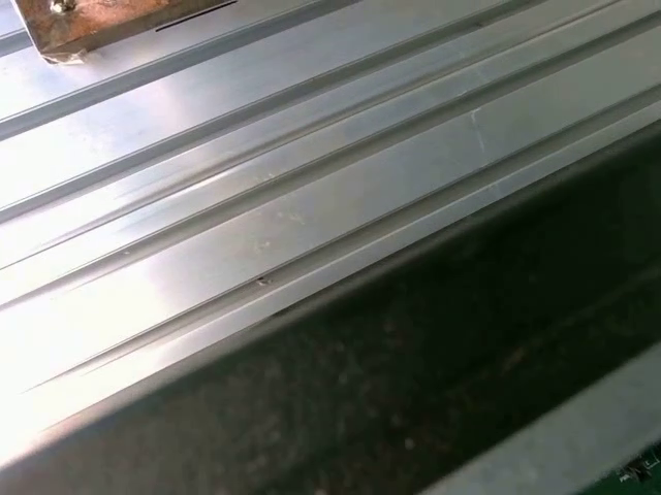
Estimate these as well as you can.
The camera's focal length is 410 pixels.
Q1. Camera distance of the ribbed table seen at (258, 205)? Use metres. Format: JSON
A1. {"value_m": 0.202}

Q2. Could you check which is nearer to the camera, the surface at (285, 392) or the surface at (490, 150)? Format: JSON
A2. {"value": "surface at (285, 392)"}

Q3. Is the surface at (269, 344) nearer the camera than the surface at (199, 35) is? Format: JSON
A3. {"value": true}

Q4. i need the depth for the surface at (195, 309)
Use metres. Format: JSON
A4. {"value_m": 0.195}

